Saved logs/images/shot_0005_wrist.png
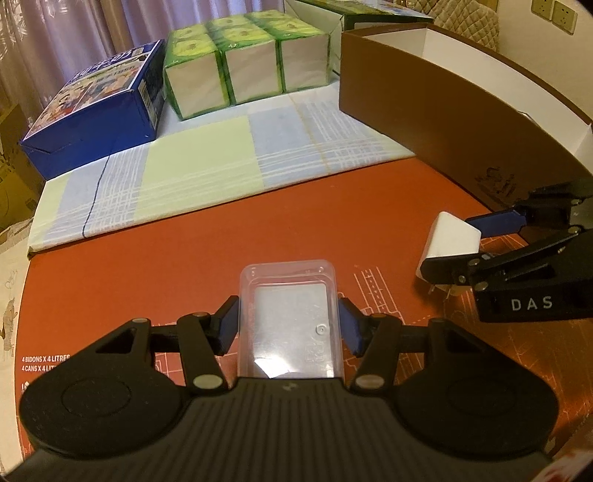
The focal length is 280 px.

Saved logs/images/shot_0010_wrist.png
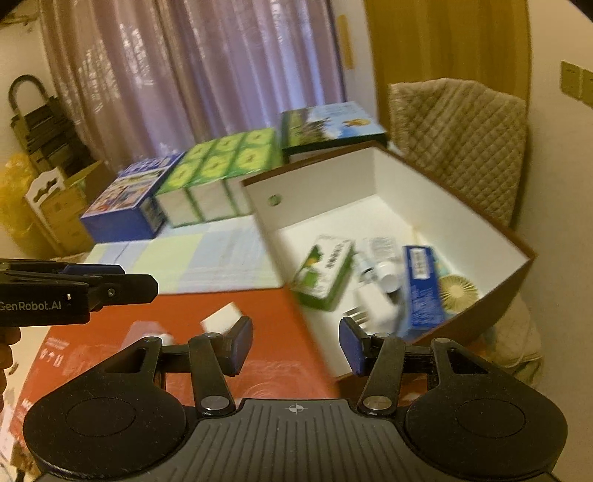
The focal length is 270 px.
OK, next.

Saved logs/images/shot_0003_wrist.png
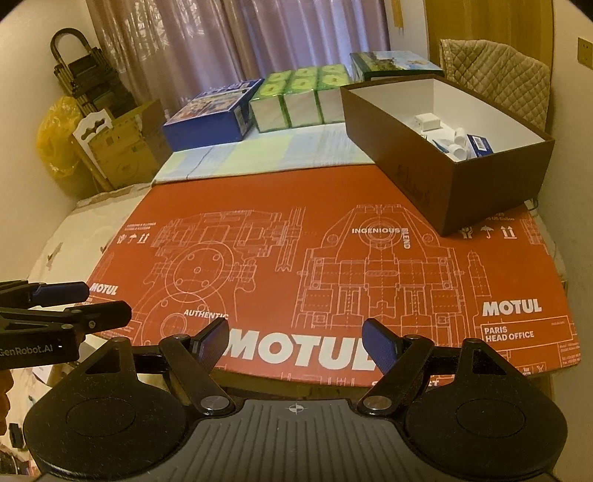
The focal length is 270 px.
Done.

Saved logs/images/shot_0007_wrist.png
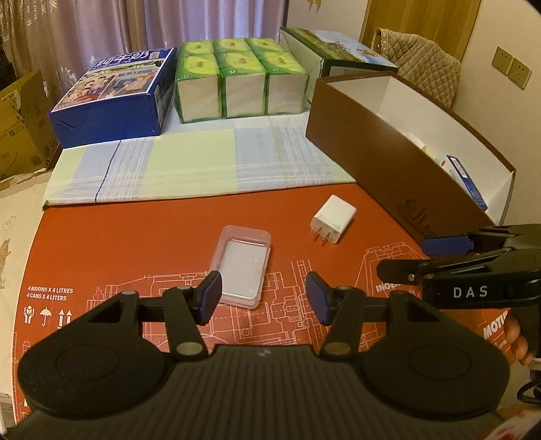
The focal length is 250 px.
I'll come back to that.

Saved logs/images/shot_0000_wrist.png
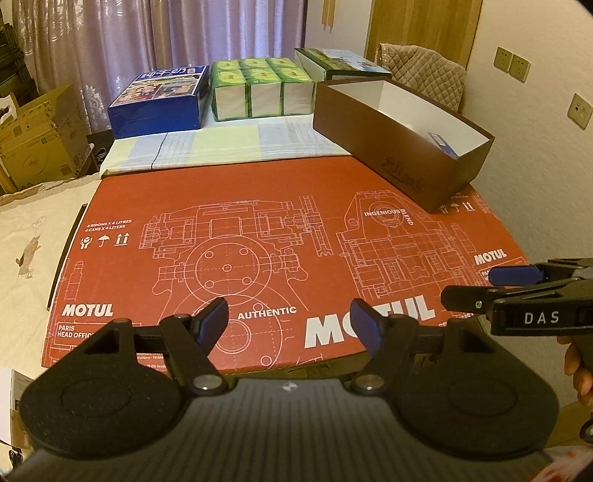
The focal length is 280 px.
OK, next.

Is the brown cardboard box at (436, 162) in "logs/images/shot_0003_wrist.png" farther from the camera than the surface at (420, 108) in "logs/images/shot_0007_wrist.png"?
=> No
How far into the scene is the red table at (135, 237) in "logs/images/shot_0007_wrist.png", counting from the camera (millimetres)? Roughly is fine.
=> 296 mm
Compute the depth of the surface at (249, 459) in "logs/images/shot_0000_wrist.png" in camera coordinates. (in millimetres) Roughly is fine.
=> 38 mm
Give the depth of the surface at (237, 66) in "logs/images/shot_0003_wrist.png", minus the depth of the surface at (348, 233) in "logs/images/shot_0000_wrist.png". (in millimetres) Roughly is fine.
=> 973 mm
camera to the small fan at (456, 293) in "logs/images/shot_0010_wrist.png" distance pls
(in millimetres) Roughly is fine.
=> 292 mm
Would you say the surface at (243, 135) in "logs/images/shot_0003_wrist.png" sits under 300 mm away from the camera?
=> No
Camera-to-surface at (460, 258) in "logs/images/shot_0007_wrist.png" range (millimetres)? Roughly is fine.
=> 122 mm
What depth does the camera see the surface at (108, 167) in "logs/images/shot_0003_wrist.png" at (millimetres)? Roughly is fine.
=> 1197 mm
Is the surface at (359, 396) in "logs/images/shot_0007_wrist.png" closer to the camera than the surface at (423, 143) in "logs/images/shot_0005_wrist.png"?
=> Yes
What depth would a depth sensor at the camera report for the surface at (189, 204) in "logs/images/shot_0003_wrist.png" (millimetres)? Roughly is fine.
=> 516 mm
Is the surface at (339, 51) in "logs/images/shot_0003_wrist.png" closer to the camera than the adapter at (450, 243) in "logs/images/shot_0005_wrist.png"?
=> No
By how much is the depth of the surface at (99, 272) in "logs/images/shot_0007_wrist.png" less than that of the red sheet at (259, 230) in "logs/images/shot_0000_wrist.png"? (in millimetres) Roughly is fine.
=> 137 mm
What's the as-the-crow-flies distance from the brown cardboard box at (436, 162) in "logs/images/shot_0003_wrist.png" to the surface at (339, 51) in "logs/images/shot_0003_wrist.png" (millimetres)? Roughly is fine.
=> 1410 mm
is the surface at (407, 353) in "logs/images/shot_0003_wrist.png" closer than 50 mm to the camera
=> No
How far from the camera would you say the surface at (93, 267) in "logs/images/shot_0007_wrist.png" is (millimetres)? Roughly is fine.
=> 262 mm
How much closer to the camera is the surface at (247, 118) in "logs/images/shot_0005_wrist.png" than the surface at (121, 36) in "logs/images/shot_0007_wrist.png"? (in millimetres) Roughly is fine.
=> 599 mm
